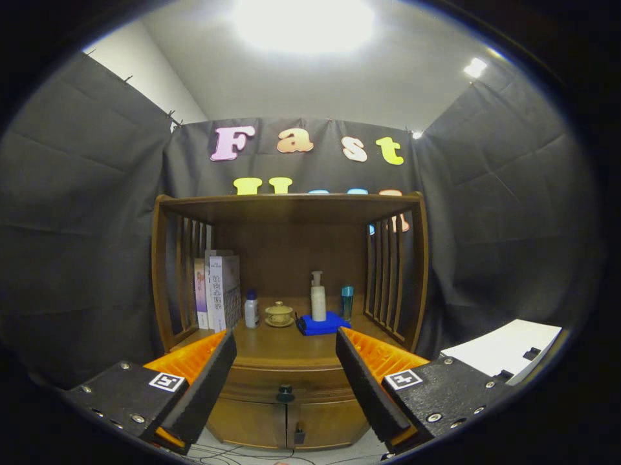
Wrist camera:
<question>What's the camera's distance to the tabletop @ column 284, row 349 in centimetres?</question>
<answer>42.7</answer>
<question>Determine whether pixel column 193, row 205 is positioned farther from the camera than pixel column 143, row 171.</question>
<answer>No</answer>
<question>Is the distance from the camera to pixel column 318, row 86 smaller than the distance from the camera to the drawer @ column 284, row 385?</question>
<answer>No</answer>
